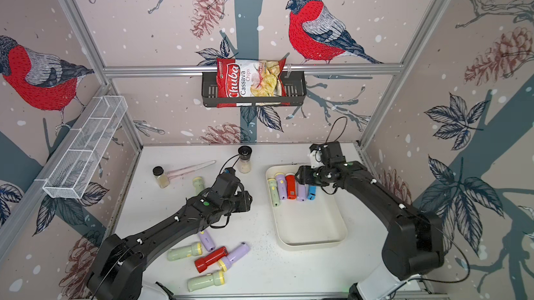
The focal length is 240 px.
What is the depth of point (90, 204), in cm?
89.4
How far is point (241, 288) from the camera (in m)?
0.792
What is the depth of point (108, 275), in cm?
41.6
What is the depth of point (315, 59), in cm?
94.6
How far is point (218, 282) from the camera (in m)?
0.780
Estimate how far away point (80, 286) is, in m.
0.825
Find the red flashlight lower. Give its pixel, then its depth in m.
(202, 264), 0.813 m
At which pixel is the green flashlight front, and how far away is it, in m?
(217, 278), 0.781 m
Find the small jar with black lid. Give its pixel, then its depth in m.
(164, 182), 1.046 m
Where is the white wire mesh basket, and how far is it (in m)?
(70, 176), 0.718 m
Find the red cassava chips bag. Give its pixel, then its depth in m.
(235, 77), 0.886 m
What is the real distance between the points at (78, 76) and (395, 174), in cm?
131.7
